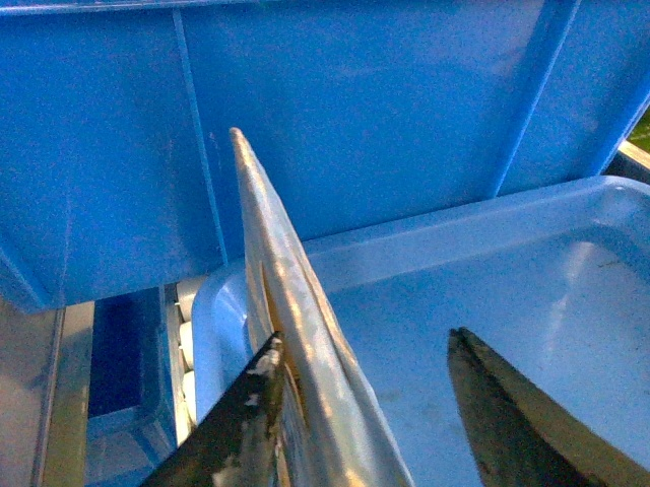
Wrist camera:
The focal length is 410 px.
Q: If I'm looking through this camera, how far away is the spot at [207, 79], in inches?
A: roughly 6.7 in
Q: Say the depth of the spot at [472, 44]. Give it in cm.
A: roughly 20.6 cm
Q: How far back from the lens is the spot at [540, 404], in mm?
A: roughly 71 mm
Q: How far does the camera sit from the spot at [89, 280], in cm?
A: roughly 22.7 cm
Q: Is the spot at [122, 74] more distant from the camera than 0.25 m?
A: no
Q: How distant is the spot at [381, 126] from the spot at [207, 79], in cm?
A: roughly 9.3 cm
